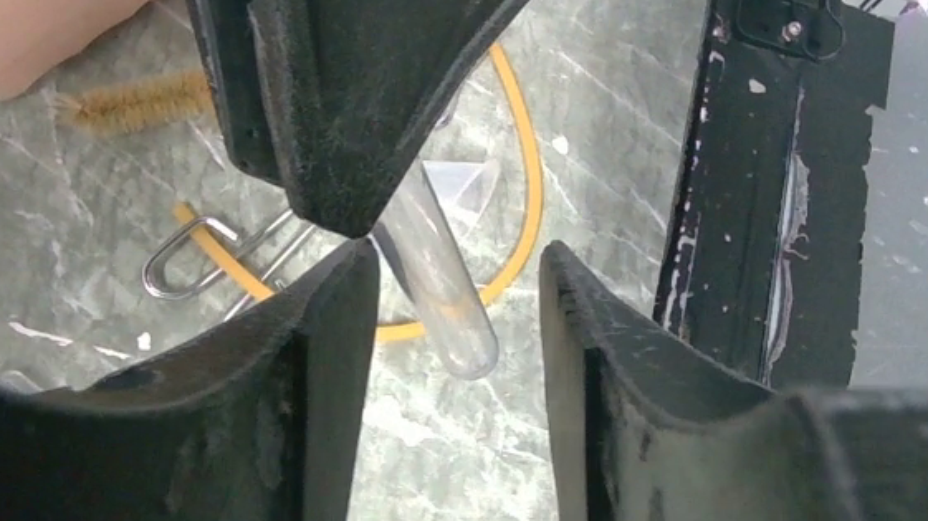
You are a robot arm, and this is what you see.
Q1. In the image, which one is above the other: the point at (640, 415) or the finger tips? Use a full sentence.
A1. In the image, the finger tips are above the point at (640, 415).

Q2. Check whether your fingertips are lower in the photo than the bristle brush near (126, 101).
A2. Yes.

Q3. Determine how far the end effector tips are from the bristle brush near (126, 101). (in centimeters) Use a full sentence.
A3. The distance from the fingertips to the bristle brush near (126, 101) is 30.1cm.

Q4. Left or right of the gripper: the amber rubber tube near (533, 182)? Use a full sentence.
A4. The amber rubber tube near (533, 182) is positioned to the gripper's right.

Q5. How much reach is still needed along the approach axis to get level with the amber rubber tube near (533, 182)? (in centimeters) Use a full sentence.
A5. The forward offset of the amber rubber tube near (533, 182) from the gripper's fingertips along the tool axis is 17.0cm.

